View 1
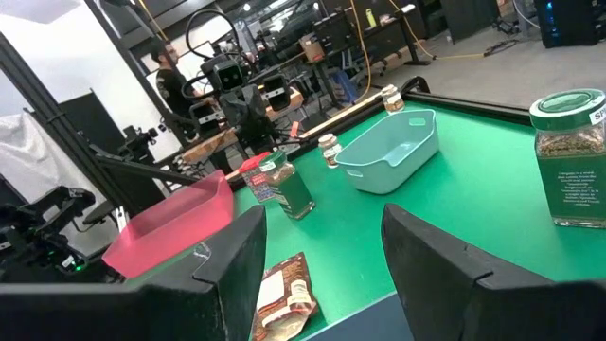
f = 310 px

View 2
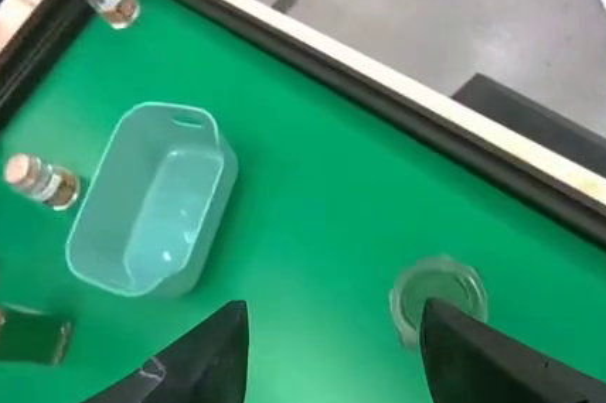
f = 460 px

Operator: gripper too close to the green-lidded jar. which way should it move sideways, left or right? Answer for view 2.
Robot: right
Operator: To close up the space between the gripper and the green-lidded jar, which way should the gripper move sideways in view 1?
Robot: right
